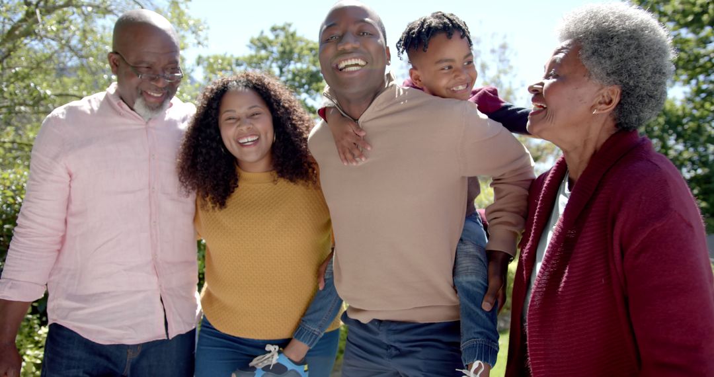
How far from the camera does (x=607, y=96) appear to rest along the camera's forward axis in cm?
192

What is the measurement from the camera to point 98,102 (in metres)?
2.88

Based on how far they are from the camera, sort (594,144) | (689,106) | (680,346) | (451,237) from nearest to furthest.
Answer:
(680,346), (594,144), (451,237), (689,106)

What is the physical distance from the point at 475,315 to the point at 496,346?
0.15 metres

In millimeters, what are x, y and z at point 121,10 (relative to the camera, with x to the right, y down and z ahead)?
(-2839, -2146, 7359)

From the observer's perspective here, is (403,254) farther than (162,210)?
No

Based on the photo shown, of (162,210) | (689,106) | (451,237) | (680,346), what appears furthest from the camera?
(689,106)

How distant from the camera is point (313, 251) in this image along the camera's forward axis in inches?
115

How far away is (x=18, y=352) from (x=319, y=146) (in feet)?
5.44

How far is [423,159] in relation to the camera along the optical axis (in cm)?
232

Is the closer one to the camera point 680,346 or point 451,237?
point 680,346

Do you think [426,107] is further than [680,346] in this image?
Yes

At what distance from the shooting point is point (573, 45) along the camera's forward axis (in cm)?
199

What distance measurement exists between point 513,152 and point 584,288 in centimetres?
69

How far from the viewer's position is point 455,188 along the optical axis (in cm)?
236

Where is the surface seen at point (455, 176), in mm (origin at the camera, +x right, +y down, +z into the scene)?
(378, -47, 2334)

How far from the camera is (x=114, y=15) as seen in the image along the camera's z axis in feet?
24.1

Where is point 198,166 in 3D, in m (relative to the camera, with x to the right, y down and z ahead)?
(-0.75, -0.10, 2.88)

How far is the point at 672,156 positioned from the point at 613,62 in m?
9.22

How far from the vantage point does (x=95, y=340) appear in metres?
2.70

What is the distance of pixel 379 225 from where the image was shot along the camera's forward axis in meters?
2.37

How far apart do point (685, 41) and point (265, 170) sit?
8.75 meters

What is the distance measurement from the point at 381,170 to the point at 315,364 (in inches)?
43.8
